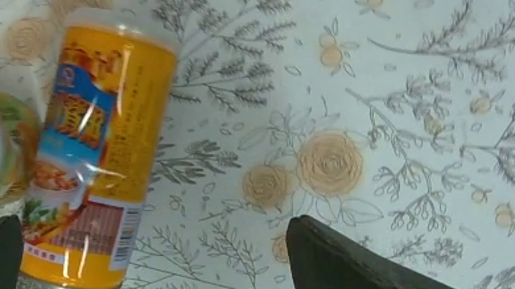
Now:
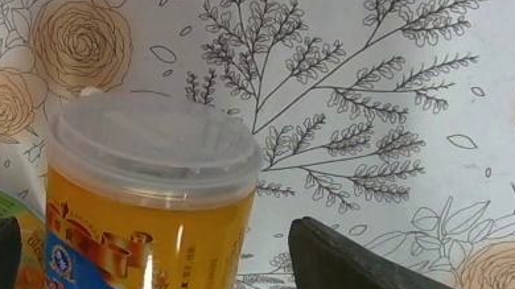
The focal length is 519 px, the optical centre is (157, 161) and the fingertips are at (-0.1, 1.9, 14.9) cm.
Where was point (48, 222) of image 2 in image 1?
[59, 62]
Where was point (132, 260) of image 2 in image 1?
[109, 68]
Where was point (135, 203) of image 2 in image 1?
[115, 33]
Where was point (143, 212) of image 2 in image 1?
[119, 38]
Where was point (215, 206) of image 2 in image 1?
[156, 46]
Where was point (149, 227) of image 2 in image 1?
[120, 48]
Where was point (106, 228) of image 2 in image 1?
[96, 48]
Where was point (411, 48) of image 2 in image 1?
[262, 16]
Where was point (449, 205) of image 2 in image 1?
[289, 110]
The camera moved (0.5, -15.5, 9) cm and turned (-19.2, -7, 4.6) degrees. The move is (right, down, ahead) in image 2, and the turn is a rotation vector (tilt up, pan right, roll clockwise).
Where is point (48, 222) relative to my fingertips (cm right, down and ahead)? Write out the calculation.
In image 1: (59, 62)
Lens distortion: small
Corrected for the turn = (59, 62) rotated by (19.2, 7, -4.6) degrees = (100, -128)
Shift in y = -128 - 222 = -350 px
Pixels from centre = -128 - 161 = -289 px
Depth = (focal length × move down - pixels from centre × move ahead) / shift = (519 × (-15.5) - (-289) × 9) / (-350) = (-8044.5 - (-2601)) / (-350) = -5443.5 / (-350) = 15.6 cm
Right of the camera = (x - centre x) × depth / focal length = (48 - 157) × 15.6 / 519 = -3.3 cm
Down from the camera = (y - centre y) × depth / focal length = (222 - 161) × 15.6 / 519 = 1.8 cm
From the fingertips = (right, down, depth) - fingertips = (-3.3, 1.8, 15.6) - (-0.1, 1.9, 14.9) = (-3.2, -0.1, 0.7) cm
Between the fingers? maybe
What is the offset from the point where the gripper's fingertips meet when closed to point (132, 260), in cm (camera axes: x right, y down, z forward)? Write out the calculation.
In image 1: (109, 68)
Lens distortion: small
Corrected for the turn = (109, 68) rotated by (19.2, 7, -4.6) degrees = (155, -128)
Shift in y = -128 - 260 = -388 px
Pixels from centre = -128 - 161 = -289 px
Depth = (focal length × move down - pixels from centre × move ahead) / shift = (519 × (-15.5) - (-289) × 9) / (-388) = (-8044.5 - (-2601)) / (-388) = -5443.5 / (-388) = 14.0 cm
Right of the camera = (x - centre x) × depth / focal length = (132 - 157) × 14.0 / 519 = -0.7 cm
Down from the camera = (y - centre y) × depth / focal length = (260 - 161) × 14.0 / 519 = 2.7 cm
From the fingertips = (right, down, depth) - fingertips = (-0.7, 2.7, 14.0) - (-0.1, 1.9, 14.9) = (-0.6, 0.8, -0.9) cm
Between the fingers? yes
